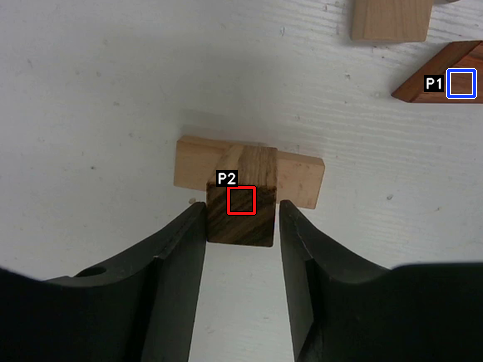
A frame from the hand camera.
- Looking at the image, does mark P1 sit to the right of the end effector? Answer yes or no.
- Yes.
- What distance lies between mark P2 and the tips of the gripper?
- 14 mm.
